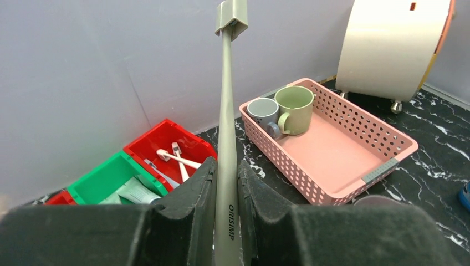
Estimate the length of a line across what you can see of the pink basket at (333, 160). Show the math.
True span ≈ 21.7 cm
Edges: (281, 172), (353, 104)
Apparent span = √((353 - 281)² + (172 - 104)²) = 99 px
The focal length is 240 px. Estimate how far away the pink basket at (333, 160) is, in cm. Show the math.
Distance = focal length · true span / apparent span = 240 · 21.7 / 99 = 52.6 cm
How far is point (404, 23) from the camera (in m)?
0.462
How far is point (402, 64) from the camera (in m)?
0.488
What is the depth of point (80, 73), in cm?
43.7
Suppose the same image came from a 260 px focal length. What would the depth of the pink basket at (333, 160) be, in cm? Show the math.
Distance = focal length · true span / apparent span = 260 · 21.7 / 99 = 57.0 cm
